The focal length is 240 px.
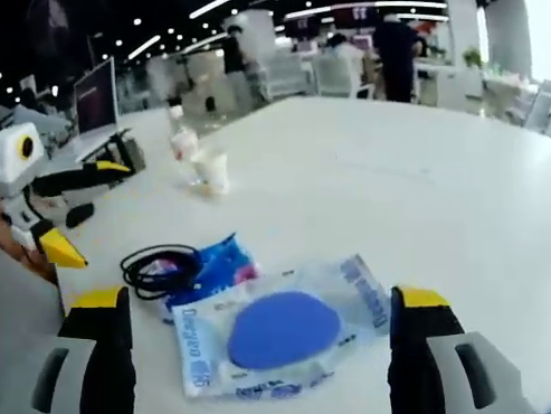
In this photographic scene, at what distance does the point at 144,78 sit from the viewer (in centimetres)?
388.4

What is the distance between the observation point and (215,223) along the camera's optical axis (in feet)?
1.25

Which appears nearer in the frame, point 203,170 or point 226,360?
point 226,360

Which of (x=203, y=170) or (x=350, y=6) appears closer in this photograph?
(x=203, y=170)

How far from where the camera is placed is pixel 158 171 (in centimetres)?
60.8

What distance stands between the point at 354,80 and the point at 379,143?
1.91m

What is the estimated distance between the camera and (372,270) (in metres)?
0.26

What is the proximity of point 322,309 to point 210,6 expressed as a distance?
5.20 meters

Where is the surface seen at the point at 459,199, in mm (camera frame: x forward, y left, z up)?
(314, -315, 4)

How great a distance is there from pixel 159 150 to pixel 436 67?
311.6cm

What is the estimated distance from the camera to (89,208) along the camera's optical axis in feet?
1.53

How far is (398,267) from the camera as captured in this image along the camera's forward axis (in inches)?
9.86

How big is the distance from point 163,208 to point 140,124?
1.69m

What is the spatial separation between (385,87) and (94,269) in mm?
2758

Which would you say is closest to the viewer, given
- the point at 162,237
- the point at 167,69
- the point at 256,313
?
the point at 256,313

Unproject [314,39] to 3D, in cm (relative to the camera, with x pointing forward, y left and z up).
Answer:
(276.9, -61.2, 237.7)

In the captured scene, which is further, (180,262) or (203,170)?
(203,170)

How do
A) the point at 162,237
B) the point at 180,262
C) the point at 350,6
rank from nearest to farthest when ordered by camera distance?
the point at 180,262 → the point at 162,237 → the point at 350,6

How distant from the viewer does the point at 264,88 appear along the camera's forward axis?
8.886 feet

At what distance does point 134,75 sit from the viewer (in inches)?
146.16

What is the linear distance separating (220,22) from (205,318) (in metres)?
5.54

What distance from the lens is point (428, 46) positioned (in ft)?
10.85

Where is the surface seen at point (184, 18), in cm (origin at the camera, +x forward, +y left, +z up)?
(347.4, 180.9, 385.5)
